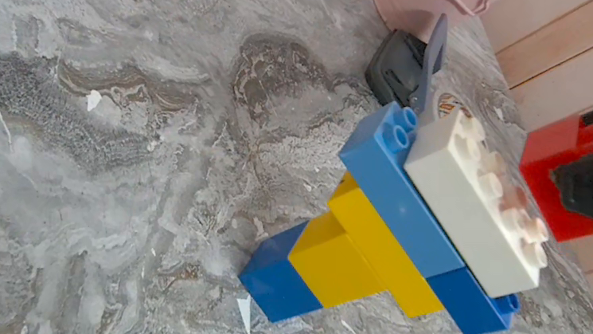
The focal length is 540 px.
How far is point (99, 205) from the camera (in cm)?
25.3
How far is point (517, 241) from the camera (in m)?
0.202
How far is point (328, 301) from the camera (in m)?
0.261
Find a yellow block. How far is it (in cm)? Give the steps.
Position in the image: (364, 227)
Edges: (337, 187), (426, 314)
Span in the image = √((426 − 337)² + (314 − 187)²) = 155 px
Real span ≈ 6.6 cm
Distance = focal length × real span / span in the image = 540 × 6.6 / 155 = 23.0 cm
